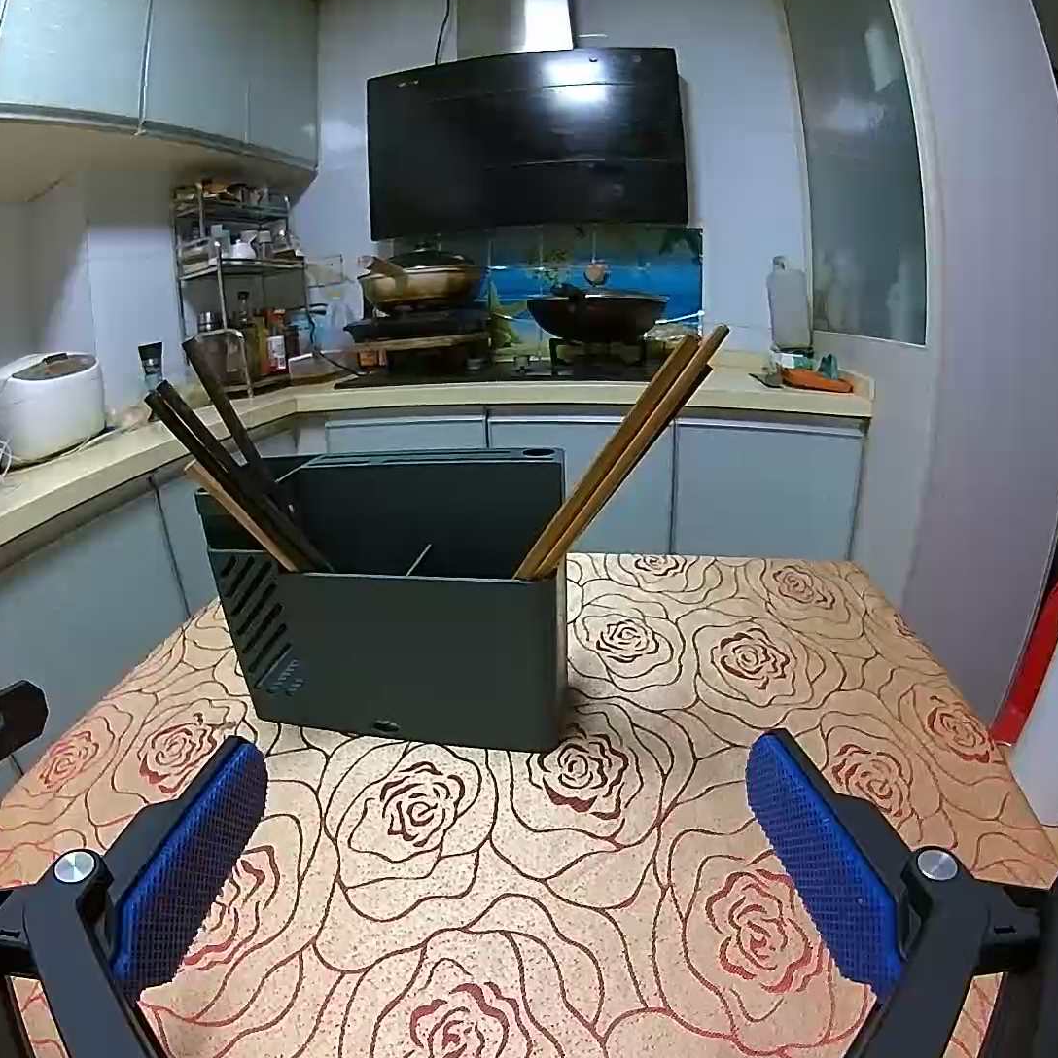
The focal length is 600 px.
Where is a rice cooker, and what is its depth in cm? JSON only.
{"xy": [38, 405], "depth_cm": 84.6}
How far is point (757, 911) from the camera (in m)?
0.228
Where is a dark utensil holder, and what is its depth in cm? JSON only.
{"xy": [422, 637], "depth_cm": 32.4}
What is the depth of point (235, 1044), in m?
0.171
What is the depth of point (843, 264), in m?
1.068
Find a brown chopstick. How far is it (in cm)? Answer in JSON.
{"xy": [676, 361], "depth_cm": 24.5}
